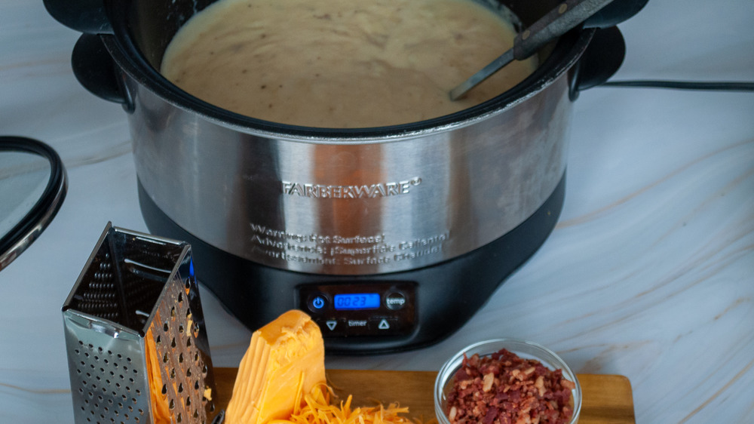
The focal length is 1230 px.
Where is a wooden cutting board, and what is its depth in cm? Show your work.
Position in the image: (422, 383)
Edge pixels: (217, 380), (630, 401)
Apparent size = √((630 - 217)² + (401 - 380)²) = 414 px
True size ≈ 29.6 cm
Depth = focal length · true size / apparent size = 1230 · 29.6 / 414 = 87.9 cm
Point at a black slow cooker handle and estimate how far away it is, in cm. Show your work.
Position in the image: (99, 71)
Edge pixels: (78, 38), (126, 111)
Apparent size = √((126 - 78)² + (111 - 38)²) = 87 px
True size ≈ 6.2 cm
Depth = focal length · true size / apparent size = 1230 · 6.2 / 87 = 87.7 cm
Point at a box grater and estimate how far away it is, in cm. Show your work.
Position in the image: (138, 334)
Edge pixels: (126, 230), (148, 423)
Apparent size = √((148 - 126)² + (423 - 230)²) = 194 px
True size ≈ 12.6 cm
Depth = focal length · true size / apparent size = 1230 · 12.6 / 194 = 79.9 cm
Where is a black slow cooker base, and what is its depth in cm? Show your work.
Position in the image: (431, 282)
Edge pixels: (199, 279), (537, 249)
Apparent size = √((537 - 199)² + (279 - 249)²) = 339 px
True size ≈ 24.7 cm
Depth = focal length · true size / apparent size = 1230 · 24.7 / 339 = 89.6 cm
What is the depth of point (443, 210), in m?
0.83
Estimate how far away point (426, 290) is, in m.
0.88
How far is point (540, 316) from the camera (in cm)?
95.4
